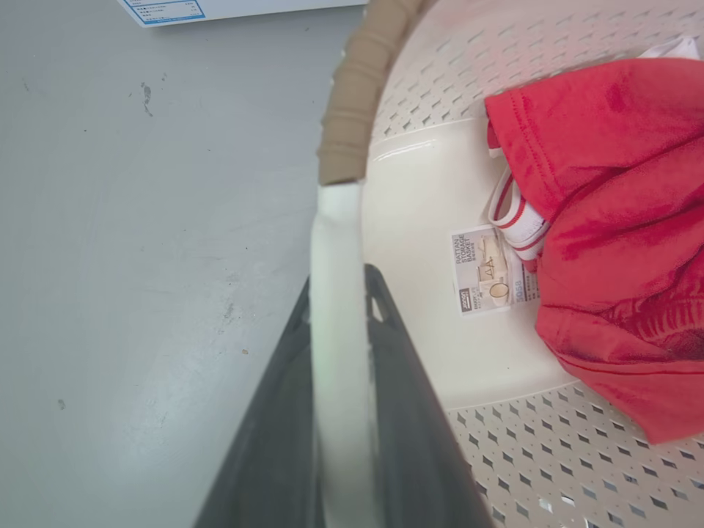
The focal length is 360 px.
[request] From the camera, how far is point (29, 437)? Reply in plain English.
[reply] Looks like 439mm.
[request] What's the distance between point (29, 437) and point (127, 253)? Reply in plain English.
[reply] About 263mm apart.
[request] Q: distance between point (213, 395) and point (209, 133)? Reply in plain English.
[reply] I get 328mm.
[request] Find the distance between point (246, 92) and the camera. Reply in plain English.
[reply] That's 439mm.
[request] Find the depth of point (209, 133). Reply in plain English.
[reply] I'd estimate 442mm.
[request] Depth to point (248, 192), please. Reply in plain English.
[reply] About 451mm from the camera.
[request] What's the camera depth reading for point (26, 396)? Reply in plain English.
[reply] I'd estimate 438mm.
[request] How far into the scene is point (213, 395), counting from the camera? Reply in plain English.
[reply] It's roughly 456mm from the lens.
